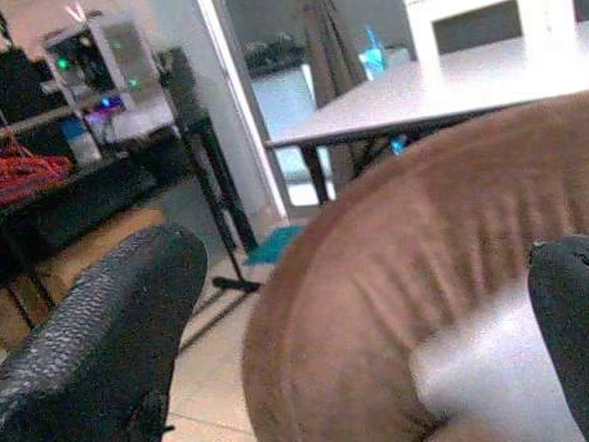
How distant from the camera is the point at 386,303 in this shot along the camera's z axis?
0.688m

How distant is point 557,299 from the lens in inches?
3.49

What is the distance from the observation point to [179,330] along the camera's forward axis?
0.090 metres

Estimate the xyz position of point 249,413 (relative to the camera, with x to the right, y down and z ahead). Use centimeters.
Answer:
(-5.6, 24.3, 66.7)

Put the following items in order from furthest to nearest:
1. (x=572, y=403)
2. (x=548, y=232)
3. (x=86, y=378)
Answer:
1. (x=548, y=232)
2. (x=572, y=403)
3. (x=86, y=378)

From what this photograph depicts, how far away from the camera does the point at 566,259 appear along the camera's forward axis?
0.285 ft

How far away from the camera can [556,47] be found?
3.459 feet

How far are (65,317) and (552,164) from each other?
2.306 feet

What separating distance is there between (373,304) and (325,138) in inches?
17.12

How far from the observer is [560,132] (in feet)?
2.197

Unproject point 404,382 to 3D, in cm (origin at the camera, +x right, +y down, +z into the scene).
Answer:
(14.6, 21.4, 69.1)

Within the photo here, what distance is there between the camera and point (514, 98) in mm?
811

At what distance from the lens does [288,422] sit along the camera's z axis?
2.090ft

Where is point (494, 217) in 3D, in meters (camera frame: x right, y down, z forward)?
(0.267, -0.005, 0.686)

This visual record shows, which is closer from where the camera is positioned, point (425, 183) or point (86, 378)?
point (86, 378)

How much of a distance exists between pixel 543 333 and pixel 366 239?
0.612m

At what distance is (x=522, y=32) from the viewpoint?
1.321 meters

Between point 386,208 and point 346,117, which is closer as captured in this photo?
point 386,208

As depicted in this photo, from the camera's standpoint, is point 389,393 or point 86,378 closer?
point 86,378

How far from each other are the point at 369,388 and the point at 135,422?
0.633 metres

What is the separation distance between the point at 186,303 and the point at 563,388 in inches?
2.63

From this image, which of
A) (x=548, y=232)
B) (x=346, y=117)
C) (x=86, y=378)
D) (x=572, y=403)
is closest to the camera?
(x=86, y=378)
